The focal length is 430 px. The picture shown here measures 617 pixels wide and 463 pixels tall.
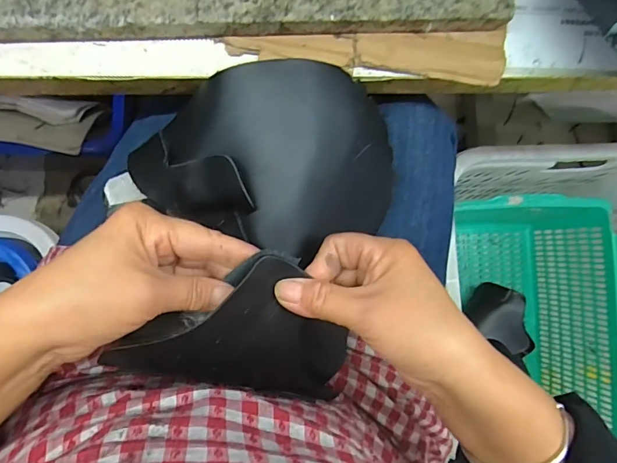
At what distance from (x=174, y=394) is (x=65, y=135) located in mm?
687

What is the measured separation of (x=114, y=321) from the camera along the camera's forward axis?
0.225 m

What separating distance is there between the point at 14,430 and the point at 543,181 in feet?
3.185

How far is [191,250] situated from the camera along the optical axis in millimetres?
258

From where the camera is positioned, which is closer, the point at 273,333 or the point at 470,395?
the point at 470,395

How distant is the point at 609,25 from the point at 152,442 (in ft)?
1.288

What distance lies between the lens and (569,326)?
1050 millimetres

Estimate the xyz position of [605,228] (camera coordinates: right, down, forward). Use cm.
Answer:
(63.4, -0.7, 92.9)

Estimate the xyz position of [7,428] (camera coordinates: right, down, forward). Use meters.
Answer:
(-0.188, 0.123, 0.271)

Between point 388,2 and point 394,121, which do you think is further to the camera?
point 394,121

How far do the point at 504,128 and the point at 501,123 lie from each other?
2.6 centimetres

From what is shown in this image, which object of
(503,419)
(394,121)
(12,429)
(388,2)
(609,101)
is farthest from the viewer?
(609,101)

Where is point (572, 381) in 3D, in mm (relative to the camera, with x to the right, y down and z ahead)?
(645, 368, 1061)

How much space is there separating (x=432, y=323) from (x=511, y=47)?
0.255 meters

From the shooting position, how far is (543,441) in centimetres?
24.2

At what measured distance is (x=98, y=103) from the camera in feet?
2.666

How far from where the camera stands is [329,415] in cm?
30.8

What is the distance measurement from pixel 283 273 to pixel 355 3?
0.661 feet

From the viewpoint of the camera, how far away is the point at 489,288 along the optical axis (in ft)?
3.564

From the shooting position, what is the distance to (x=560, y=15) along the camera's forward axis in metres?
0.366

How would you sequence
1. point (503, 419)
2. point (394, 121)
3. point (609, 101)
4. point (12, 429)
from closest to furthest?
1. point (503, 419)
2. point (12, 429)
3. point (394, 121)
4. point (609, 101)

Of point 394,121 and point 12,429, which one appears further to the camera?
point 394,121

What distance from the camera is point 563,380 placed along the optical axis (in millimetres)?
1085
